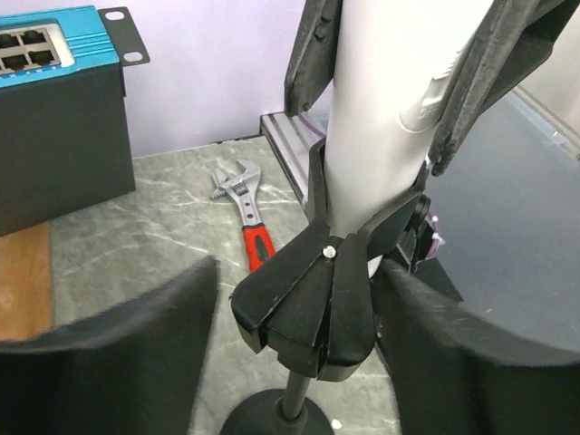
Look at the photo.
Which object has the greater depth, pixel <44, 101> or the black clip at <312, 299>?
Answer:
pixel <44, 101>
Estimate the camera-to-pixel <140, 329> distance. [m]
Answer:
0.085 metres
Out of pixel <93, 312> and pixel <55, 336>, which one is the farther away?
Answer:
pixel <93, 312>
